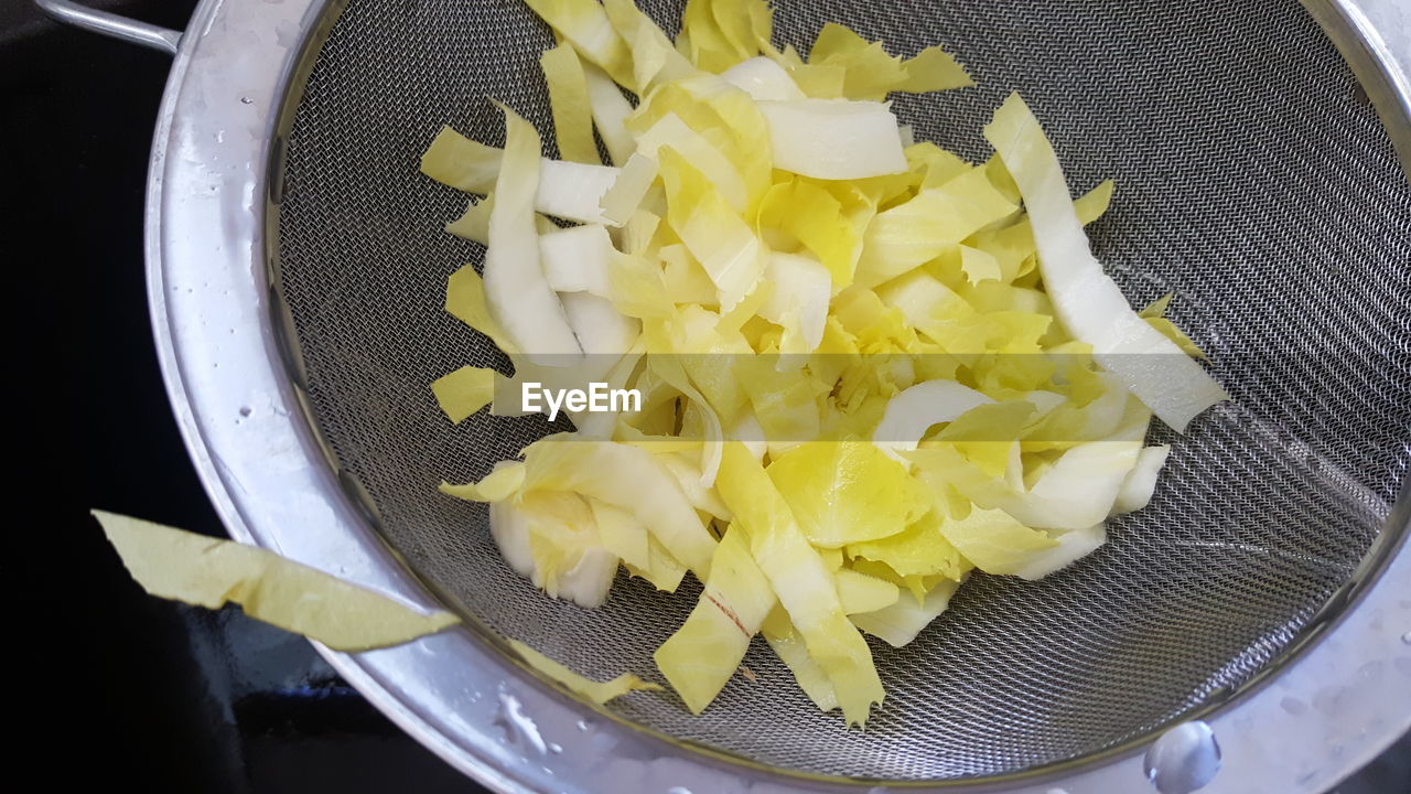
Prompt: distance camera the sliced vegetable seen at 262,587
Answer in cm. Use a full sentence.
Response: Looking through the camera, the sliced vegetable seen at 262,587 is about 22.1 cm away.

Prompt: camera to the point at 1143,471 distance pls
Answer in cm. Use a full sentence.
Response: Measured from the camera, the point at 1143,471 is 29.8 cm away.

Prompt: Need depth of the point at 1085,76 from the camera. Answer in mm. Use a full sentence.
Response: The depth of the point at 1085,76 is 331 mm.

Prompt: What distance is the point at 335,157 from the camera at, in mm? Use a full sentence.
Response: The camera sees the point at 335,157 at a depth of 276 mm.

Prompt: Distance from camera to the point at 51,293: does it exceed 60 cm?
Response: No.

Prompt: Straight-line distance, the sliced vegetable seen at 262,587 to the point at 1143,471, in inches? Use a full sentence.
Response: The vector from the sliced vegetable seen at 262,587 to the point at 1143,471 has a length of 7.5 in.

